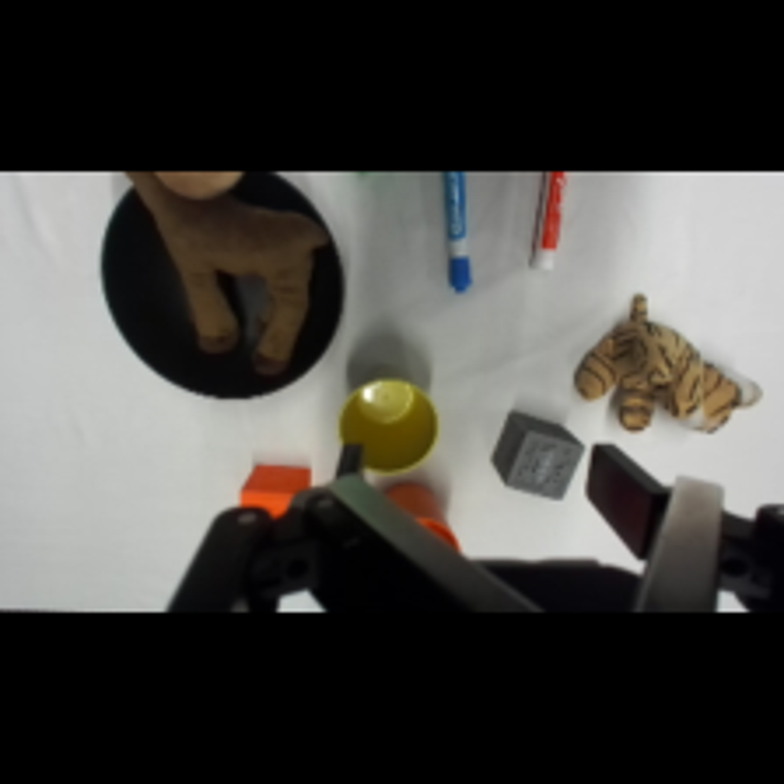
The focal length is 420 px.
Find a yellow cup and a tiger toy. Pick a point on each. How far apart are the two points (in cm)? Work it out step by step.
Yellow cup: at (390, 425), depth ≈ 40.9 cm
Tiger toy: at (663, 376), depth ≈ 37.1 cm
Offset across the image ≈ 24.4 cm
Depth offset = 40.9 - 37.1 = 3.8 cm
Total distance = sqrt(offset across the image^2 + depth offset^2) = sqrt(24.4^2 + 3.8^2) = 24.7 cm
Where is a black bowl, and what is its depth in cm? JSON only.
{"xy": [148, 323], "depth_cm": 35.8}
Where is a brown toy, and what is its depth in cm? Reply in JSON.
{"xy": [236, 264], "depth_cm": 28.9}
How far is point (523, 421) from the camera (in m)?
0.398
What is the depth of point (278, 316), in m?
0.326
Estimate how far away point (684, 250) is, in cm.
38.0
